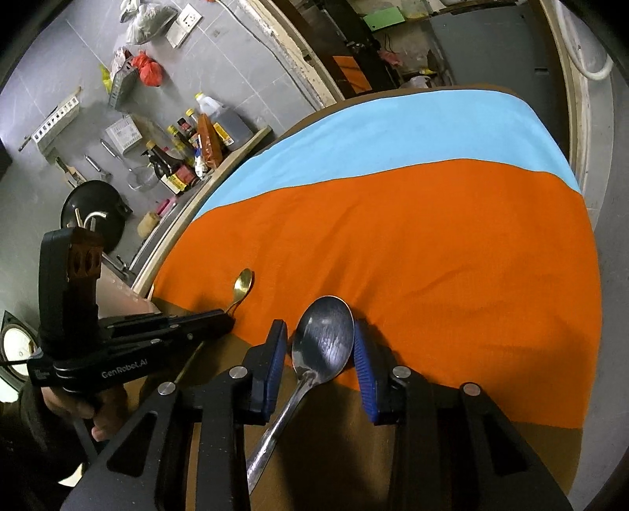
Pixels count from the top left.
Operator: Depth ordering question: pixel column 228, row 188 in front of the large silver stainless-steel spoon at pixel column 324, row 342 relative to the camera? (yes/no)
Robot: no
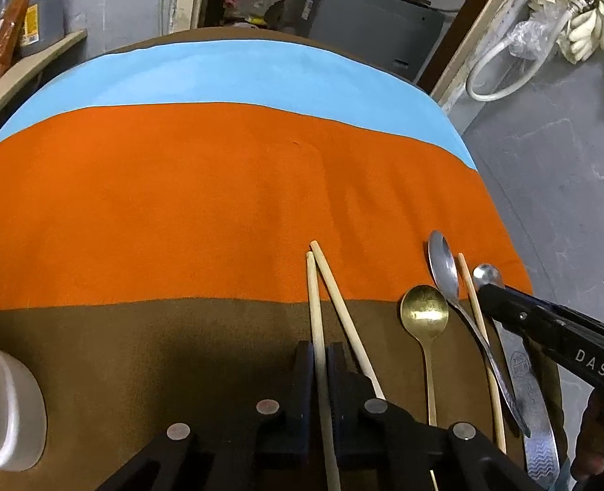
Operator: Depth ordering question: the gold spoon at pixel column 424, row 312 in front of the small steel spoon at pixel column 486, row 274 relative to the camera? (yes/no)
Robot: yes
